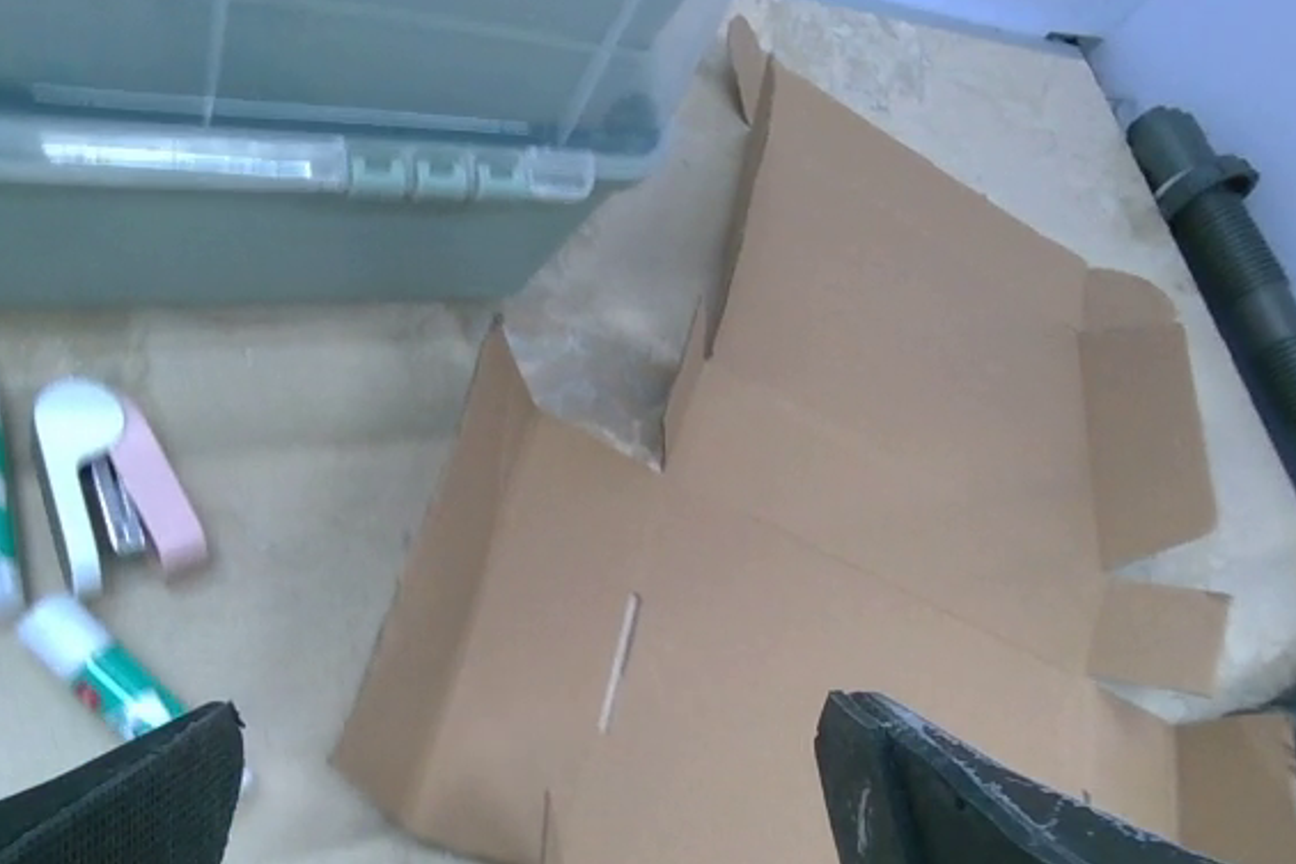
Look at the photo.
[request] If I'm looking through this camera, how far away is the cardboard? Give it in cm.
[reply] around 52.7 cm
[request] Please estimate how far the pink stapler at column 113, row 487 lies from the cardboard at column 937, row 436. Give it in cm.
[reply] around 40.0 cm
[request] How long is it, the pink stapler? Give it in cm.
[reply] around 5.8 cm
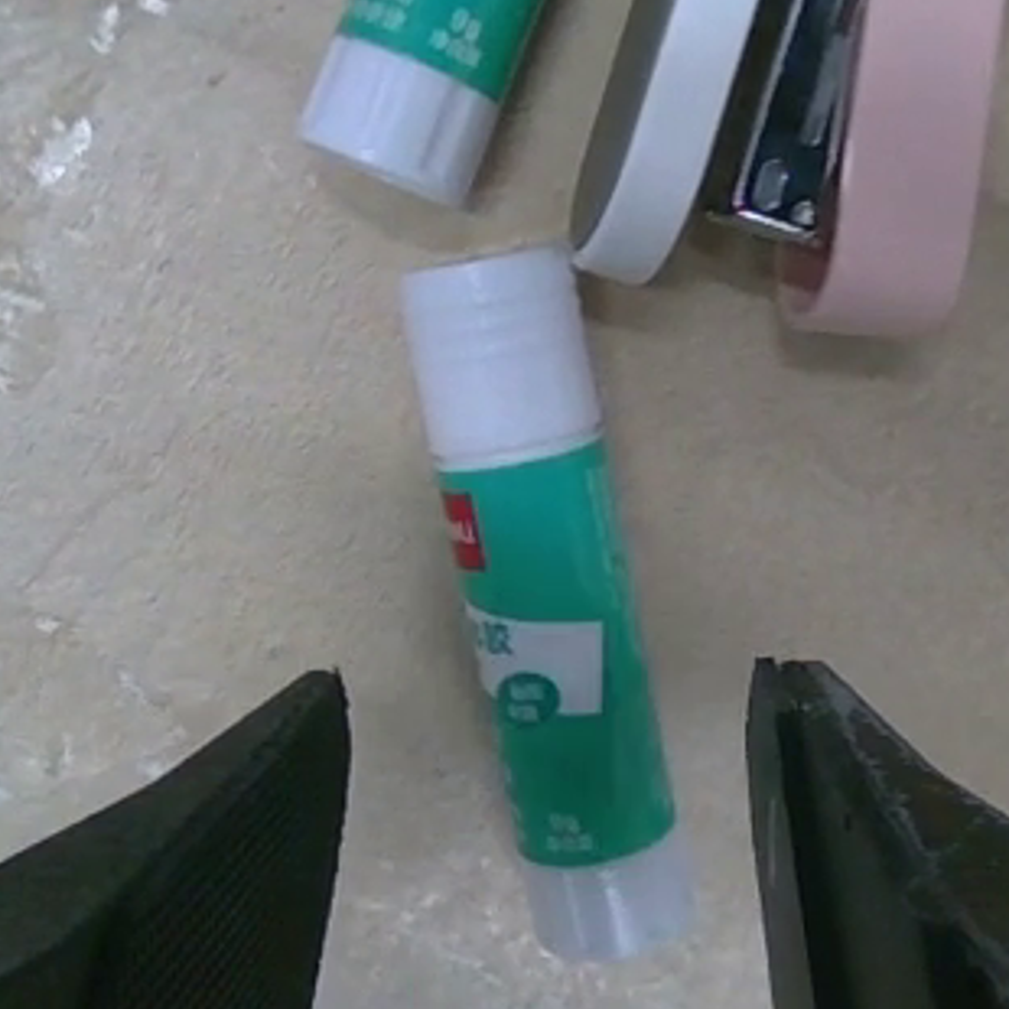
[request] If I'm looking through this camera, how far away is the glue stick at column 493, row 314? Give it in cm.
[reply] around 15.1 cm
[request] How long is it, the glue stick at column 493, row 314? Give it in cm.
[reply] around 8.1 cm
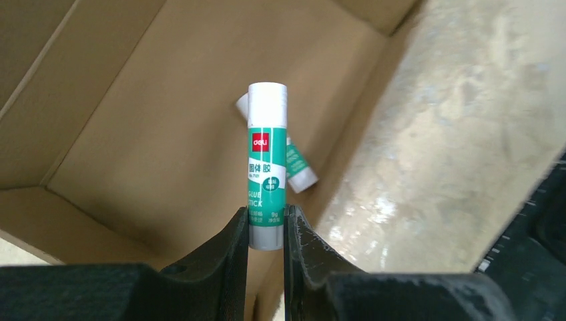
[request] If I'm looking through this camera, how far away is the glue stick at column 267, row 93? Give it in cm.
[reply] around 13.1 cm
